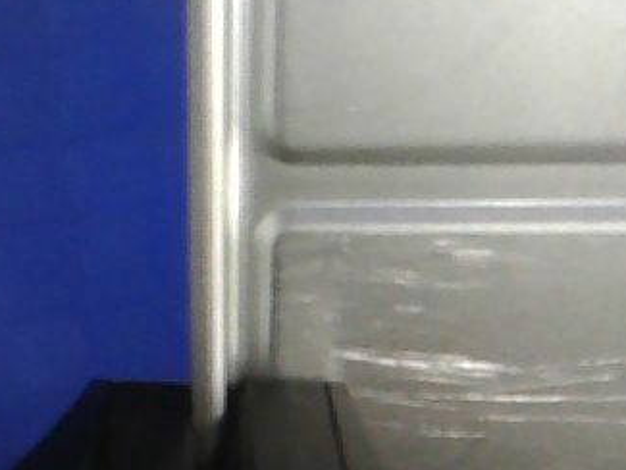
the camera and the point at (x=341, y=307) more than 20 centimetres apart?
No
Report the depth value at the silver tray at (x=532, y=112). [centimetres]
11.7 centimetres
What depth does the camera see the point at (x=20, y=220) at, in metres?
0.286 metres
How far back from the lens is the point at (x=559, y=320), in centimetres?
13.1 centimetres
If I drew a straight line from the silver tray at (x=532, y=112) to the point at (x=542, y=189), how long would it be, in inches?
0.4 inches
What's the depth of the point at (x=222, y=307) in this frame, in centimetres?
10.9 centimetres
